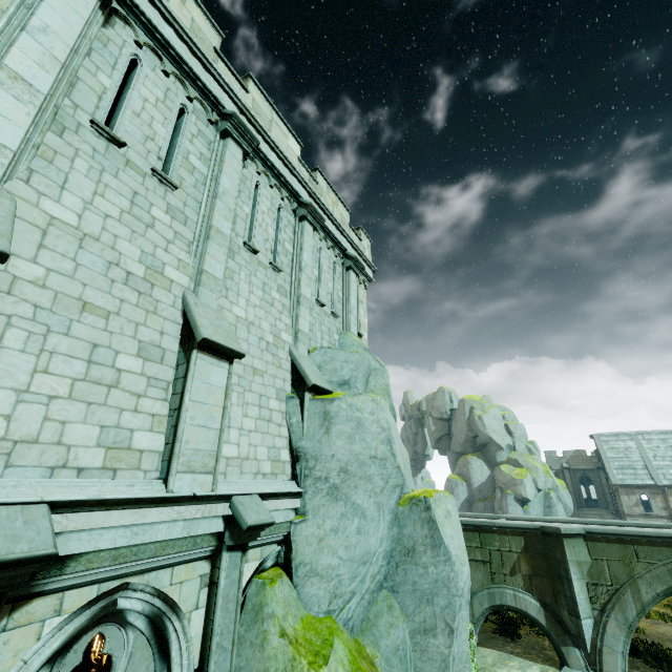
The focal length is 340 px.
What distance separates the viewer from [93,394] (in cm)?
442

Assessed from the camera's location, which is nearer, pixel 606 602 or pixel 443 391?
pixel 606 602

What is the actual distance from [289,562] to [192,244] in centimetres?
660

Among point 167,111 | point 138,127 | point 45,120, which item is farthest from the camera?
point 167,111

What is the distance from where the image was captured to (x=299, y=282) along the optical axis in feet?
31.8

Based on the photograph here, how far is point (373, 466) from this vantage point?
25.3 ft

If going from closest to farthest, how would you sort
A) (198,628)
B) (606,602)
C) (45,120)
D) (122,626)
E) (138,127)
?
1. (122,626)
2. (45,120)
3. (198,628)
4. (138,127)
5. (606,602)

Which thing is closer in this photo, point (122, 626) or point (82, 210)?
point (122, 626)

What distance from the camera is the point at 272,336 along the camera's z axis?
26.9 ft

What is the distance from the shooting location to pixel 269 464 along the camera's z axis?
6.93m

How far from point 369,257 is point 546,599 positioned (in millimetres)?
16040

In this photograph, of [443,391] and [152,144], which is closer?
[152,144]

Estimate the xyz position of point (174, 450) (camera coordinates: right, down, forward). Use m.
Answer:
(-2.33, 1.66, 4.85)

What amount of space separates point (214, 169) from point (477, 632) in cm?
1993

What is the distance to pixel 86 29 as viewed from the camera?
5516 mm

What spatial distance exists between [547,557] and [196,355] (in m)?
16.7

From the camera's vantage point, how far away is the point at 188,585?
502cm

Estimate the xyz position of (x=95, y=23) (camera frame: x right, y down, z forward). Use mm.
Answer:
(-4071, -5277, 5676)

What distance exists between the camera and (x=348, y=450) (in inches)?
300

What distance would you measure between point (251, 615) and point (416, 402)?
59.1 metres

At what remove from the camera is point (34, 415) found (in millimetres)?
3822

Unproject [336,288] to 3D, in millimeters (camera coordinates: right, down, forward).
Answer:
(19, -1734, 12195)

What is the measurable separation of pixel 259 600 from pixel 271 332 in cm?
526
